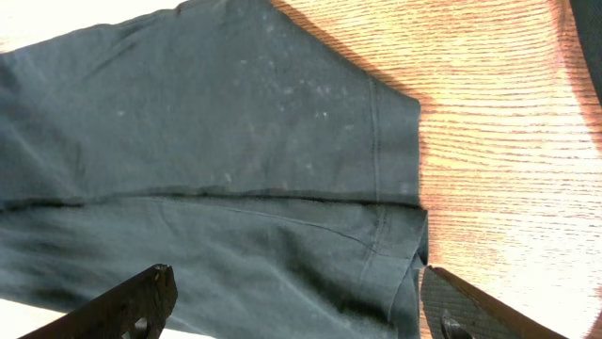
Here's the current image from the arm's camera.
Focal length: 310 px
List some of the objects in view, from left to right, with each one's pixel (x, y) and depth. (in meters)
1. dark gray cloth: [209, 96]; 0.201 m
2. black fabric: [222, 143]; 0.206 m
3. dark gray cloth: [243, 267]; 0.224 m

